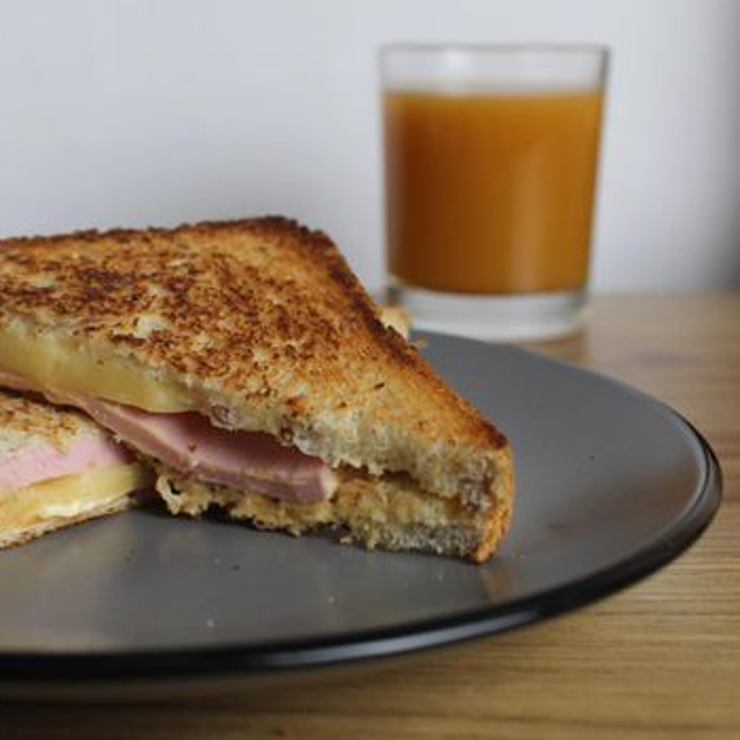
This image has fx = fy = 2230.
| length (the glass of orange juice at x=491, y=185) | 80 mm |
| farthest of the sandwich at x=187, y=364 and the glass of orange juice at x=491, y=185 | the glass of orange juice |
